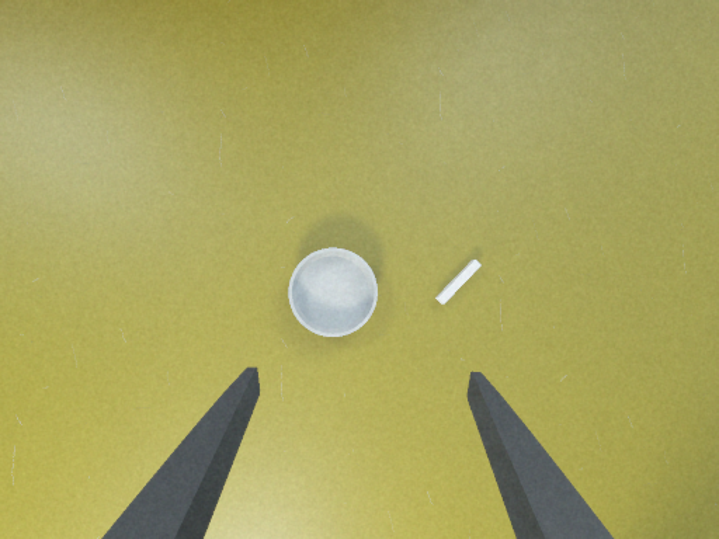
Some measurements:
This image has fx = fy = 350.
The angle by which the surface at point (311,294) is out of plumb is 90 degrees.
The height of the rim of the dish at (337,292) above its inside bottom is 17 millimetres.
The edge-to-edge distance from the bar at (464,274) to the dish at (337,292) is 75 millimetres.
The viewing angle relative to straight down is 9 degrees.
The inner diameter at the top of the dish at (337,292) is 90 millimetres.
